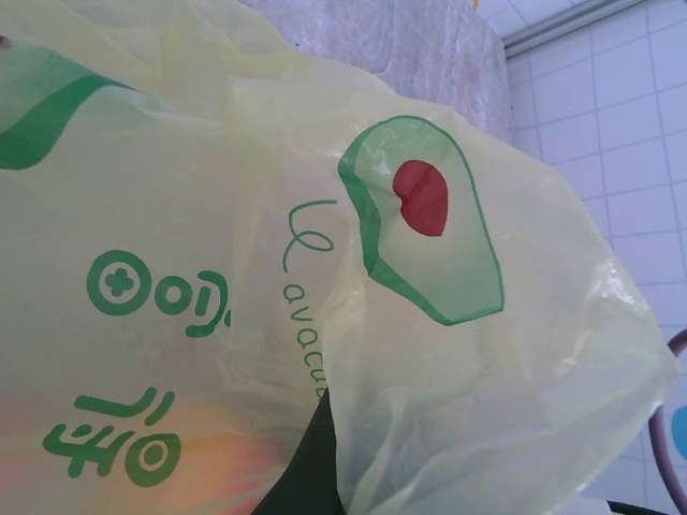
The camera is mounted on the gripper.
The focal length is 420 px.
Does the camera see the spot at pixel (x=176, y=357) from a shorter distance than the spot at pixel (x=411, y=94)? Write 1 for yes and 0 for no. 1
Does the camera see the spot at pixel (x=71, y=452) from a shorter distance than the spot at pixel (x=654, y=172)? Write 1 for yes and 0 for no. 1
Estimate how far the spot at pixel (x=411, y=94) lies from the spot at pixel (x=166, y=261) in the physical scene. Measure in inches. Roughly is fine. Reply in plain English. 14 inches
